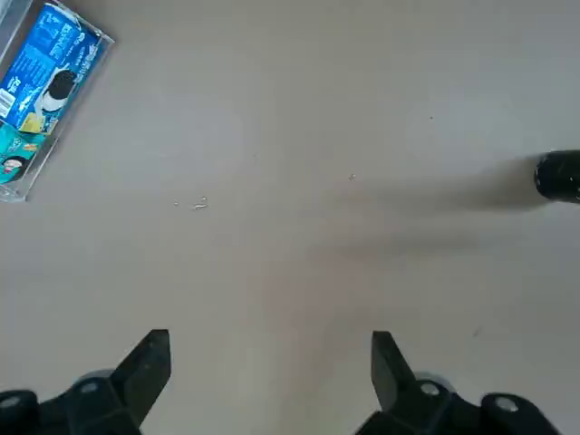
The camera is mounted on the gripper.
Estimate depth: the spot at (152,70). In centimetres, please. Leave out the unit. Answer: 56.5
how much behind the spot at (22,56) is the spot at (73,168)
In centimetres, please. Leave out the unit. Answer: 8.4
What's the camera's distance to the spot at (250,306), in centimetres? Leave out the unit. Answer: 63.1
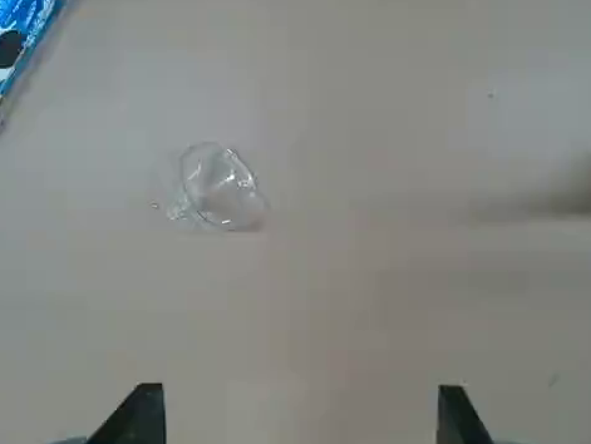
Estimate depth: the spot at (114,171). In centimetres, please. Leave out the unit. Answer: 64.5
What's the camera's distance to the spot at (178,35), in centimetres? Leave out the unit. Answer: 62.0
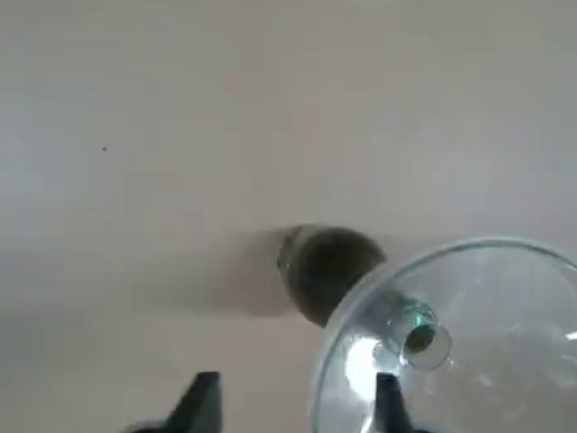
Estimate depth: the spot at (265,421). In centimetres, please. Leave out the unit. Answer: 51.3
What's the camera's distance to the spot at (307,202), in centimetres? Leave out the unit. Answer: 51.7
